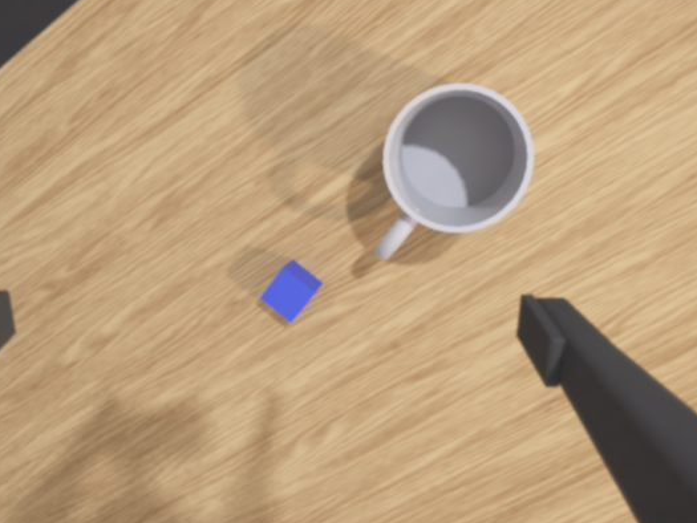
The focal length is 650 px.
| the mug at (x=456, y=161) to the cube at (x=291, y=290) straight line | 13.5cm. |
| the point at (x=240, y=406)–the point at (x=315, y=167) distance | 18.5cm. |
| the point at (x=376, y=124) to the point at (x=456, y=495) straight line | 26.5cm. |
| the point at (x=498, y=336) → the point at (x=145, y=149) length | 27.5cm. |
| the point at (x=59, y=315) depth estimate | 49.2cm. |
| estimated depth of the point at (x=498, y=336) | 44.0cm. |
